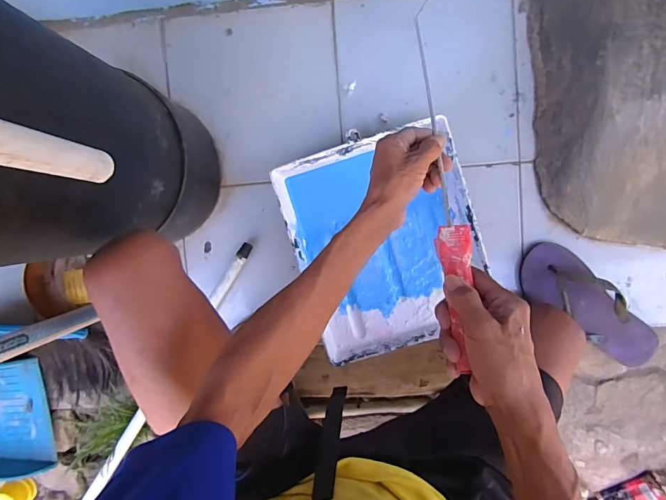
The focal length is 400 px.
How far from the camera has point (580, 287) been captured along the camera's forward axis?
0.67m

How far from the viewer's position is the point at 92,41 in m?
0.68

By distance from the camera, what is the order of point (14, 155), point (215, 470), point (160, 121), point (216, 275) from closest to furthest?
1. point (14, 155)
2. point (215, 470)
3. point (160, 121)
4. point (216, 275)

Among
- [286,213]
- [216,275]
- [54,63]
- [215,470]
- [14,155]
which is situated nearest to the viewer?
[14,155]

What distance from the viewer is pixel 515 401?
12.19 inches

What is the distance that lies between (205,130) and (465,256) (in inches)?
20.12

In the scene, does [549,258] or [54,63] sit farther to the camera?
[549,258]

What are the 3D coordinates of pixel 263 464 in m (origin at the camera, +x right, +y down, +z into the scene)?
(-0.082, 0.251, 0.463)

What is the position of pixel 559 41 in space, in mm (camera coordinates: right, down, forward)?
(361, -332, 633)

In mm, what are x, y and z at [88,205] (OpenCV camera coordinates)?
(-242, -44, 390)

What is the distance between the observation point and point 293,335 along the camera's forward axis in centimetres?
37.4

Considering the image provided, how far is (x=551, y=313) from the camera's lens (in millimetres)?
617

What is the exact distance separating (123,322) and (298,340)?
182mm

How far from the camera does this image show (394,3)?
66.5 cm

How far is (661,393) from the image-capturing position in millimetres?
712

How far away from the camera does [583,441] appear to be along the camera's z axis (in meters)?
0.73

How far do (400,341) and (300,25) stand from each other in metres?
0.56

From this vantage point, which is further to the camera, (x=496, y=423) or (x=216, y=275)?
(x=216, y=275)

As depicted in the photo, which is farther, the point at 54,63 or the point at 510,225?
the point at 510,225

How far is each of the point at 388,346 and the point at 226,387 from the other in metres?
0.36

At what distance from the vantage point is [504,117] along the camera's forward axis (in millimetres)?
676

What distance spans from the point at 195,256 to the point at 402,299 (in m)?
0.38

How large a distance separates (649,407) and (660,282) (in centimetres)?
23.0
